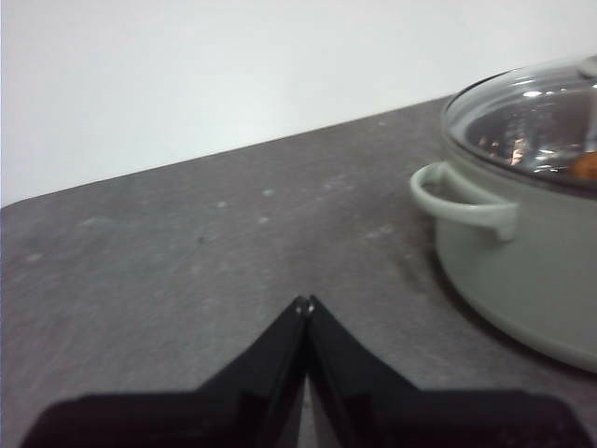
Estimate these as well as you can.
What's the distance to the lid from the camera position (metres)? 0.36 m from the camera.
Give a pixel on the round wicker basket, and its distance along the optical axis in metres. I can't tell, because I don't see any round wicker basket.
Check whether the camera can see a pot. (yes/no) Yes
